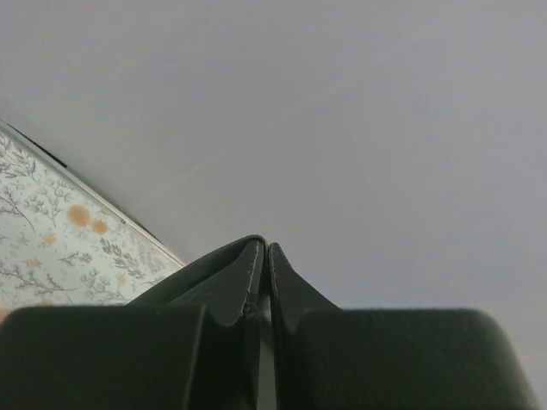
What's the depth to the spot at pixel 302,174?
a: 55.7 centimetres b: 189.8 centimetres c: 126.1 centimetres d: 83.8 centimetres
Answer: a
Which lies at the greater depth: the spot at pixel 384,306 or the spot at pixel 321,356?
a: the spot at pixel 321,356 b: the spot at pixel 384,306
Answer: b
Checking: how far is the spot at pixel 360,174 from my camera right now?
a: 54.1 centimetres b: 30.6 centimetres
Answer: a
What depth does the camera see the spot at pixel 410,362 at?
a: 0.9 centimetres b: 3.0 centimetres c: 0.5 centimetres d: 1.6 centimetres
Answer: b
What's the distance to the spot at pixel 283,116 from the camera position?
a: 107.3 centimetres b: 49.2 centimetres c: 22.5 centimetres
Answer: b
